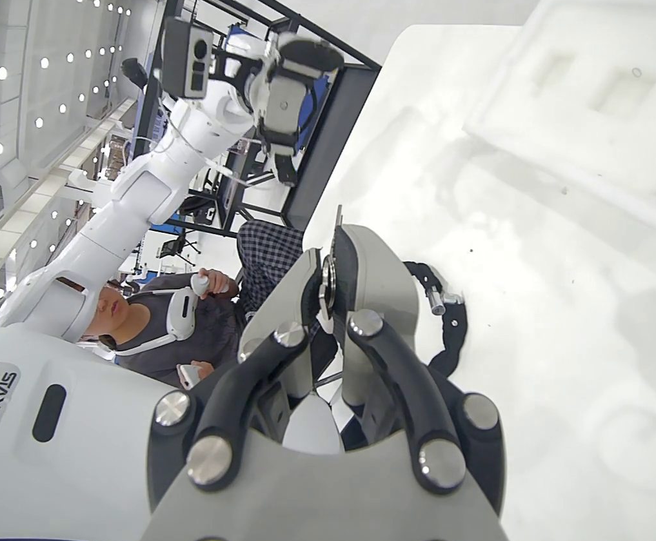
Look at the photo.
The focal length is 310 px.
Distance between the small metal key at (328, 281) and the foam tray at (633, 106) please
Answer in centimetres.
37.9

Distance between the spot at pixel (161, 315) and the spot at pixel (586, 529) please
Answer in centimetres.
95.7

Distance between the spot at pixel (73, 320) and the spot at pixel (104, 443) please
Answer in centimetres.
20.6

